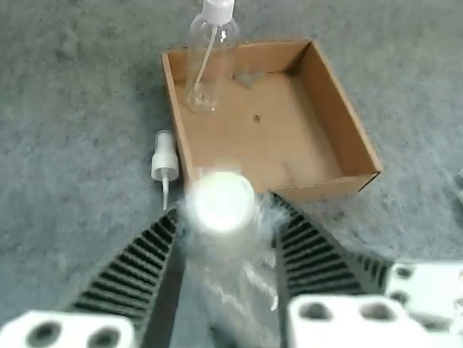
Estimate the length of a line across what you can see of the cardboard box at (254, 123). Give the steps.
Physical span: about 18.9 cm
Edge pixels: (174, 130), (357, 115)
Span in pixels = sqrt((357 - 174)^2 + (130 - 115)^2) = 184 px
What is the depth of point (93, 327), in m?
0.07
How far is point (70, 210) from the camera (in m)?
0.35
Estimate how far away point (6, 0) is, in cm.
47.5
